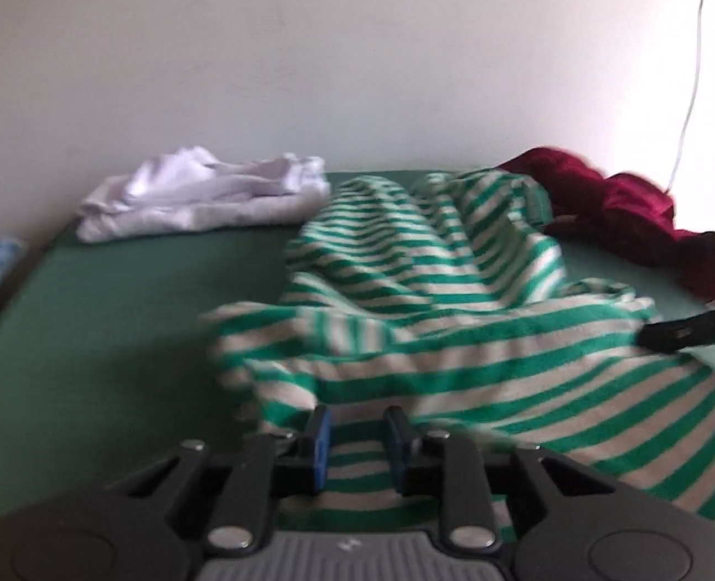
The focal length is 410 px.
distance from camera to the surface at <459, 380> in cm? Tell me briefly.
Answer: Approximately 15.8 cm.
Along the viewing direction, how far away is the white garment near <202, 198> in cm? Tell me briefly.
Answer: Estimated at 40.7 cm.
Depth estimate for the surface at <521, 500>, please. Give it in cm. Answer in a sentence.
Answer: The depth is 7.8 cm.
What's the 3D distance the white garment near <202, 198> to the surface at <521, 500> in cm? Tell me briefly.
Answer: Estimated: 41.1 cm.
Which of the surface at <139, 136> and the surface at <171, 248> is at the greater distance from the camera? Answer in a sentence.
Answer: That would be the surface at <139, 136>.
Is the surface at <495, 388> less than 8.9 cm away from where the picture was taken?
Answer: Nope
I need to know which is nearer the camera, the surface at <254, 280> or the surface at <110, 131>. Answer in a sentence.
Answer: That's the surface at <254, 280>.
